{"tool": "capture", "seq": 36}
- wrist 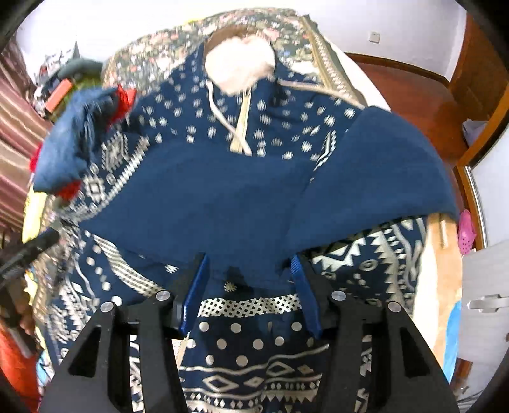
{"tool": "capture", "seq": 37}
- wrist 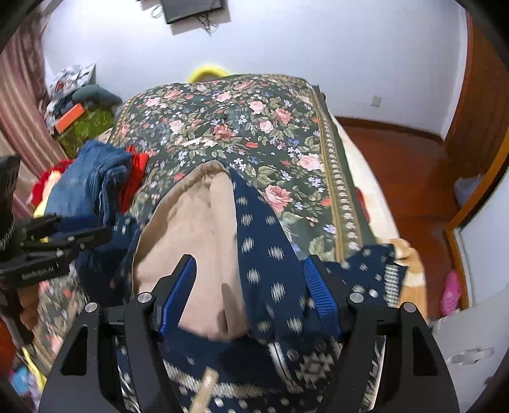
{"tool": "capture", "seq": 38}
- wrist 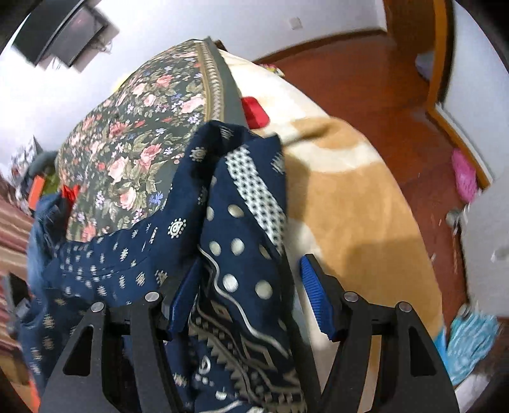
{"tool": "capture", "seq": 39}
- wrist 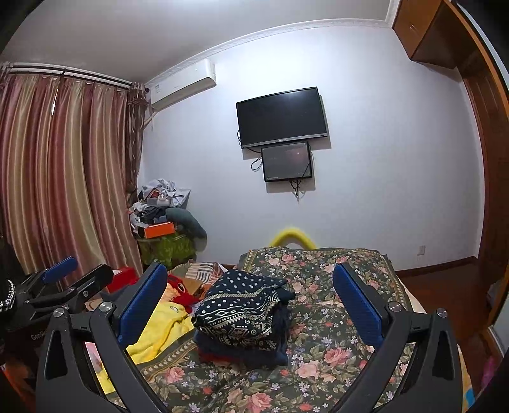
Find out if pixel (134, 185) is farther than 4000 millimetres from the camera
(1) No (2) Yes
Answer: (1)
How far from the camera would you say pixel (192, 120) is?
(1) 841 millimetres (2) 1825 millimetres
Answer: (2)
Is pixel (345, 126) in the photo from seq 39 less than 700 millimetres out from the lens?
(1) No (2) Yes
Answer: (1)
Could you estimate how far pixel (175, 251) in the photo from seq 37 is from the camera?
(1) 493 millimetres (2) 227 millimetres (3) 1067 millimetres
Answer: (2)
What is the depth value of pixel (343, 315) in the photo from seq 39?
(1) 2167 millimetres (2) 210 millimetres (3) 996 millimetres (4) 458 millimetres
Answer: (4)
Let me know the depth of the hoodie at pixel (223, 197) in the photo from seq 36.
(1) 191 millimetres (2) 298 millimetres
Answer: (1)
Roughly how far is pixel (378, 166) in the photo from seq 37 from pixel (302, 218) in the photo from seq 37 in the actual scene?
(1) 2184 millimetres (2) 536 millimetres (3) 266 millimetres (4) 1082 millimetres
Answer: (4)
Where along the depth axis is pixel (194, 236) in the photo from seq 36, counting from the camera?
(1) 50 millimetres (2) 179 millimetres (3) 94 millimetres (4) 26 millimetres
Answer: (2)
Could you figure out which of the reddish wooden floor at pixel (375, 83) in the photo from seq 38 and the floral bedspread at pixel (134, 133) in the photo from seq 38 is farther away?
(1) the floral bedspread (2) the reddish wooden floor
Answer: (2)
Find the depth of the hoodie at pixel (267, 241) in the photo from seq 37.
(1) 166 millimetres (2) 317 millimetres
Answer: (1)
